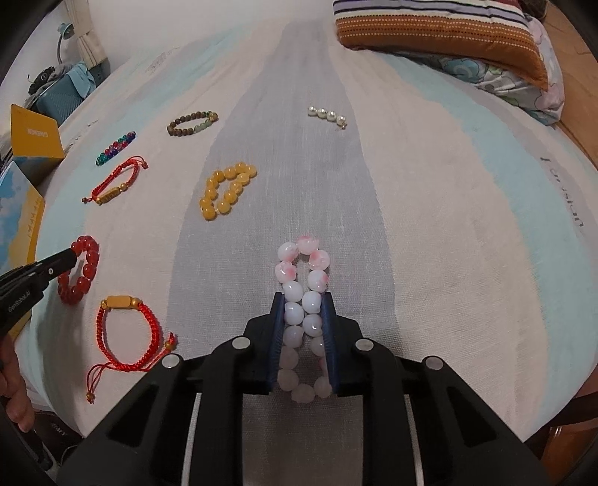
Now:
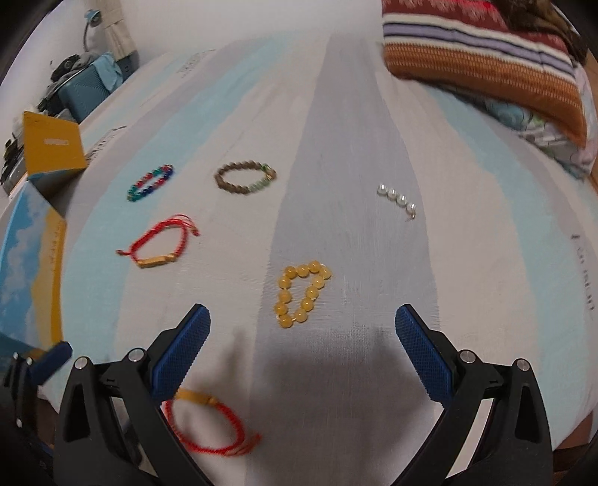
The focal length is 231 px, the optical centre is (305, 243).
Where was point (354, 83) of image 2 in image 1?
[304, 54]
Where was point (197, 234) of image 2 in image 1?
[146, 166]
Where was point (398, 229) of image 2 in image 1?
[327, 135]
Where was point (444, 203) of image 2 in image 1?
[379, 118]
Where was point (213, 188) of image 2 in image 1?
[165, 137]
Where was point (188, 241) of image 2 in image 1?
[138, 173]
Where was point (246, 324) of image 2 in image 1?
[174, 221]
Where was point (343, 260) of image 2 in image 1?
[268, 160]
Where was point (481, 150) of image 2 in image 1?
[428, 90]
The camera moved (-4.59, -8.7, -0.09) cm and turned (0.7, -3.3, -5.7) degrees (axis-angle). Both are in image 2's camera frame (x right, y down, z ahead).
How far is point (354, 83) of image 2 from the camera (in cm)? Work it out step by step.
In image 1: (304, 54)
Lens distortion: too large to triangulate
Estimated depth ~ 43.9 cm
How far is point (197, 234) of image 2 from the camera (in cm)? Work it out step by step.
In image 1: (146, 166)
Lens distortion: too large to triangulate
Estimated depth ~ 20.5 cm
